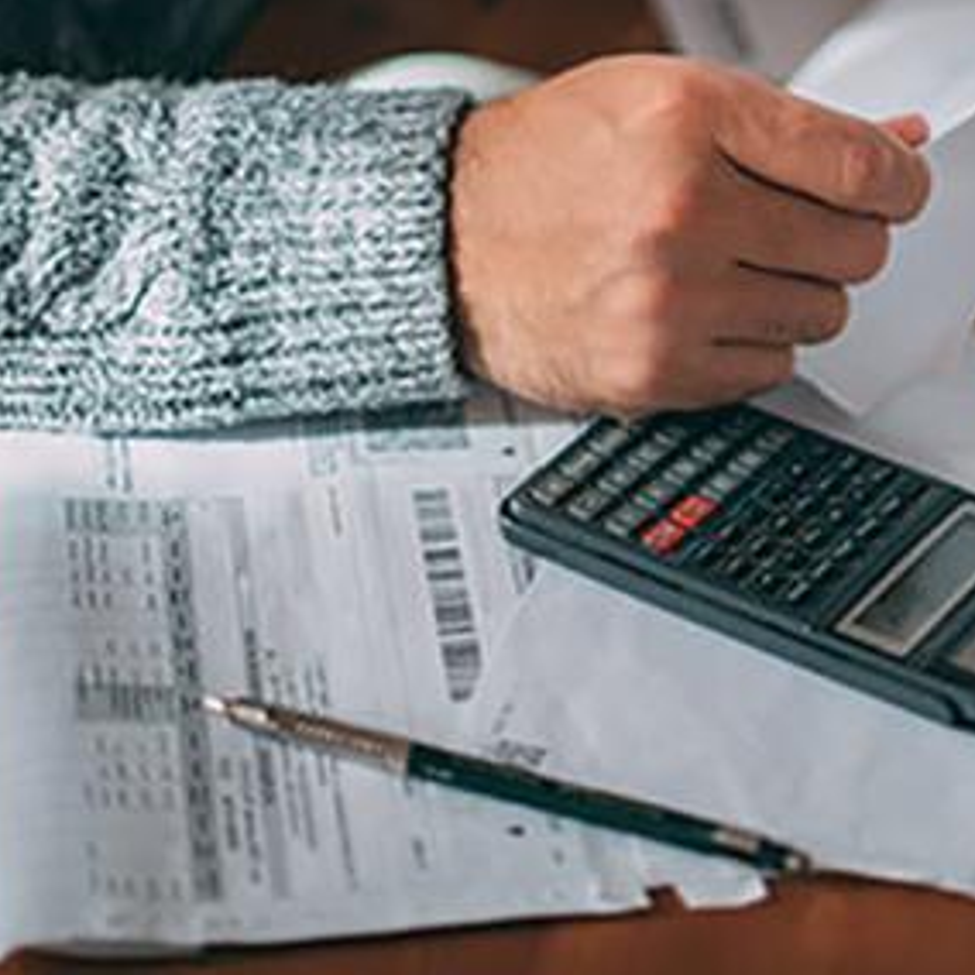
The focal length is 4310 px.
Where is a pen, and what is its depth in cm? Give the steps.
Location: (506, 781)
Endpoints: (204, 698), (808, 863)
Size in pixels = sqrt((808 - 204)^2 + (863 - 698)^2) = 626 px
Real size: about 14.4 cm
Distance = focal length * real size / size in pixels = 4310 * 14.4 / 626 = 99.1 cm
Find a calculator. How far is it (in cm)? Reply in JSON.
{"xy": [825, 557], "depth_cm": 104.4}
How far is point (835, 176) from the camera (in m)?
1.08
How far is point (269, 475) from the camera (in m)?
1.08
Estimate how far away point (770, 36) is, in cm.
133.8
